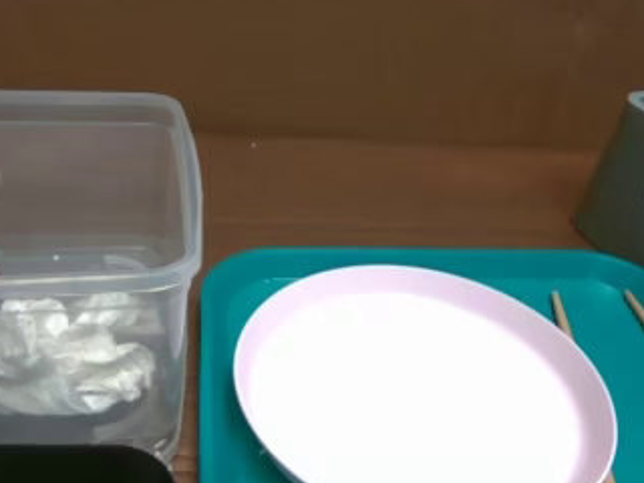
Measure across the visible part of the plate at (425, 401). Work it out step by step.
Actual span ≈ 18.2 cm
Edge pixels: (234, 358), (612, 453)
Span in the image = sqrt((612 - 234)^2 + (453 - 358)^2) = 390 px
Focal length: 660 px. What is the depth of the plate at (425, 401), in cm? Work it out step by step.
Depth = focal length * actual span / span in the image = 660 * 18.2 / 390 = 30.8 cm
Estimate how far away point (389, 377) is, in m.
0.345
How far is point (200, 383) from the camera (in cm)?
31.7
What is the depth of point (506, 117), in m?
0.616
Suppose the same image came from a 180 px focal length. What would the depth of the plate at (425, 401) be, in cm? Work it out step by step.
Depth = focal length * actual span / span in the image = 180 * 18.2 / 390 = 8.4 cm
